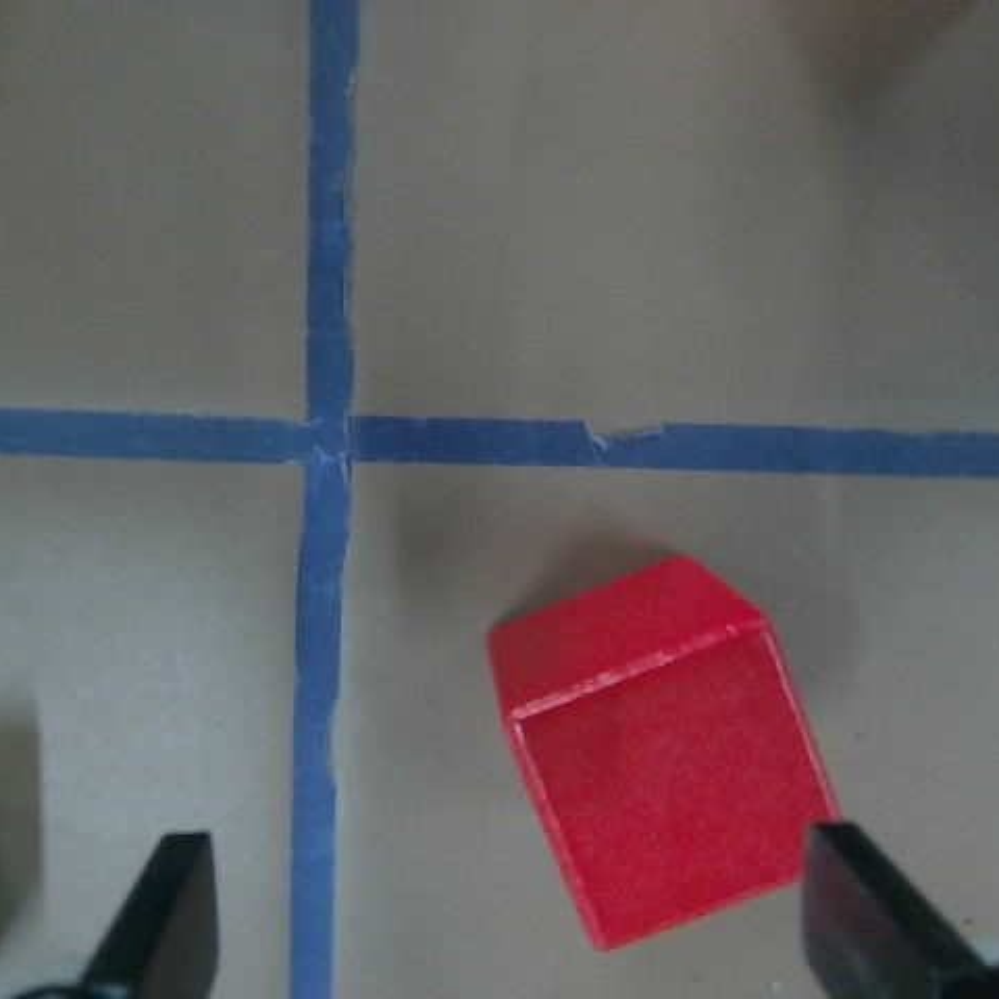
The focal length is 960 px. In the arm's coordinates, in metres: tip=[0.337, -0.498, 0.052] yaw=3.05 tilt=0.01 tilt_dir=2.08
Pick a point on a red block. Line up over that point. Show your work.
Red block: at (650, 708)
Where the gripper would land: (485, 739)
Gap right in the picture ≈ 0.026 m
Gap up in the picture ≈ 0.021 m
Picture right, in the arm's axes = (cos(yaw), sin(yaw)) = (cos(3.05), sin(3.05)) = (-0.996, 0.091)
Picture up, in the arm's axes = (-sin(yaw), cos(yaw)) = (-0.091, -0.996)
Move = gap right * picture right + gap up * picture up = 0.026 * (-0.996, 0.091) + 0.021 * (-0.091, -0.996) = (-0.028, -0.019) m
Goal = tip + move = (0.337, -0.498) + (-0.028, -0.019) = (0.309, -0.517) m
Length of the move = sqrt((-0.028)^2 + (-0.019)^2) = 0.034 m
Lined up before the move (within 0.02 m)? 0.034 >= 0.02, so no
